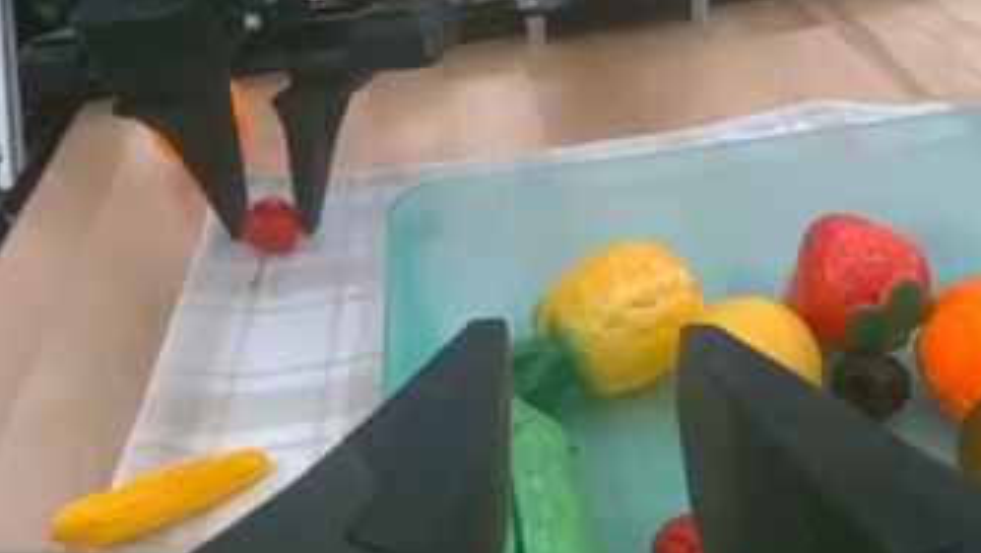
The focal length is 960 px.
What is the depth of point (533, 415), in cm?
29.0
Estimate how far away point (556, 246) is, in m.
0.349
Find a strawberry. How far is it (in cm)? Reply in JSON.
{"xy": [858, 261], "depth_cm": 30.3}
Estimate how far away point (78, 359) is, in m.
0.389
